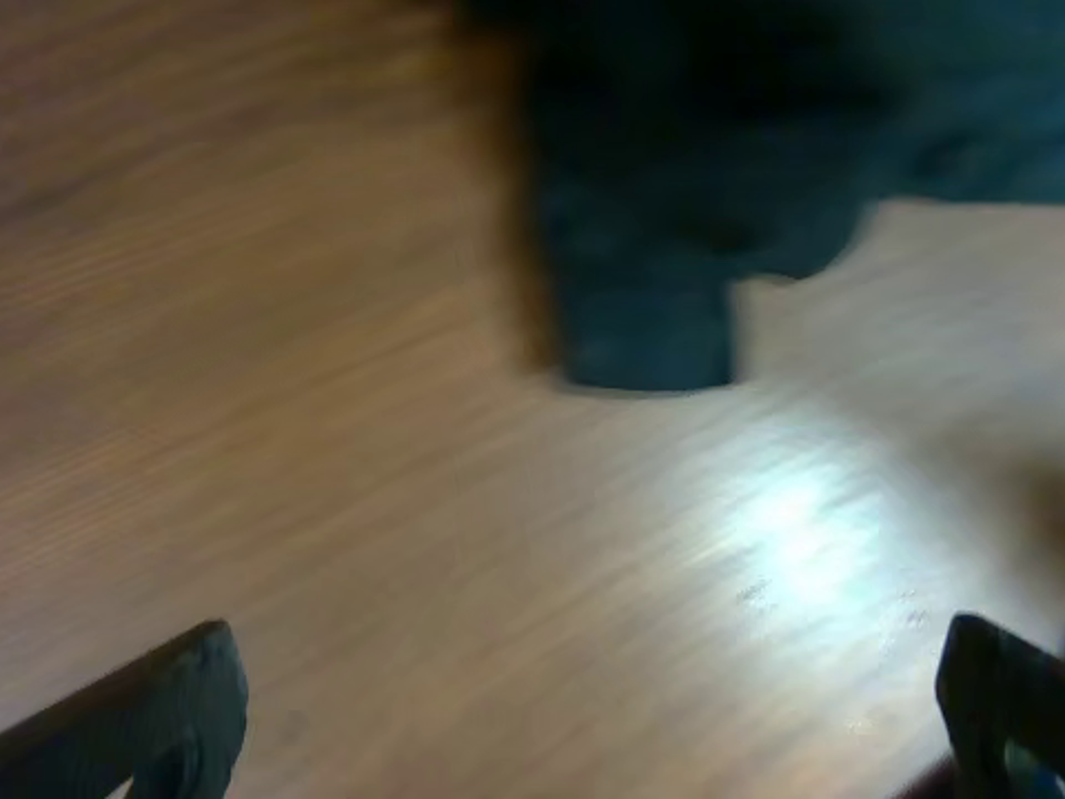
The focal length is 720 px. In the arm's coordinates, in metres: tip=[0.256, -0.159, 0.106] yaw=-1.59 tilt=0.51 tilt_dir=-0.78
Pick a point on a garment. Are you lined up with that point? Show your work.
Garment: at (775, 156)
Going straight down, the gripper lands at: (442, 481)
Gap right in the picture ≈ 0.108 m
Gap up in the picture ≈ 0.101 m
Picture right, in the arm's axes = (cos(yaw), sin(yaw)) = (cos(-1.59), sin(-1.59)) = (-0.019, -1.000)
Picture up, in the arm's axes = (-sin(yaw), cos(yaw)) = (1.000, -0.019)
Move = gap right × picture right + gap up × picture up = 0.108 × (-0.019, -1.000) + 0.101 × (1.000, -0.019) = (0.099, -0.110) m
New position = tip + move = (0.256, -0.159) + (0.099, -0.110) = (0.355, -0.269) m
Distance to move = √(0.099² + (-0.110)²) = 0.148 m
Lined up (within 0.02 m)? 0.148 ≥ 0.02, so no
